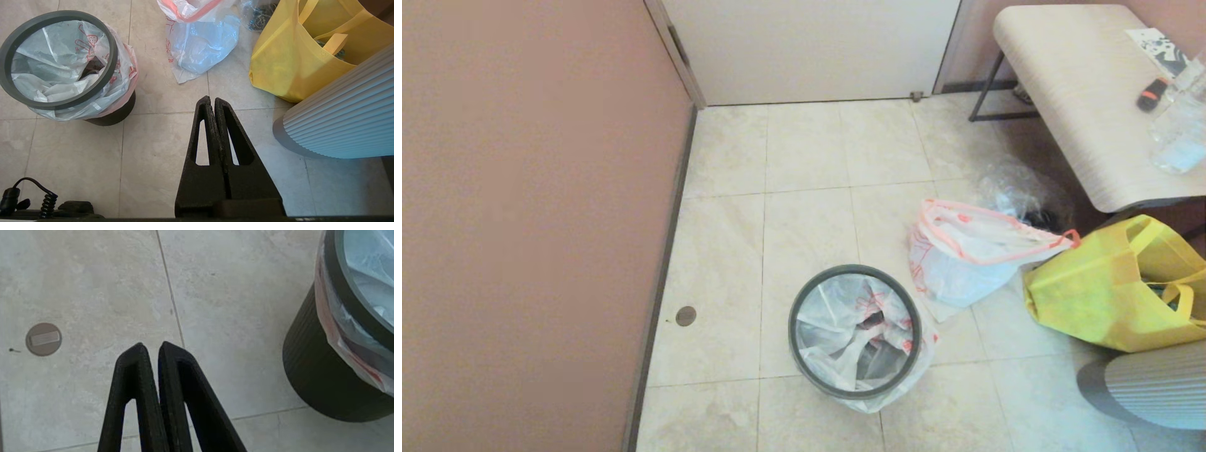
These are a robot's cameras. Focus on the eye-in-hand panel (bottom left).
[request] Which is closer: the spot at column 252, row 353, the bin at column 317, row 367?
[reply] The bin at column 317, row 367
[request] How far away from the viewer does the spot at column 83, row 244 sit? No need to be exact.
[reply] 33 inches
[request] Measure how far the spot at column 369, row 276 and the spot at column 299, row 286 are from each other. No need to be exact.
[reply] 11 inches
[request] So which is further, the spot at column 369, row 276 or the spot at column 299, row 286?
[reply] The spot at column 299, row 286
[request] Give the depth of the spot at column 82, row 317 relative to the camera. No need to be exact.
[reply] 31 inches
[request] I want to know how far the spot at column 102, row 242 is from the camera. No need to be exact.
[reply] 34 inches
[request] Where along the depth axis is the spot at column 165, row 242, counting from the camera? No need to be exact.
[reply] 34 inches
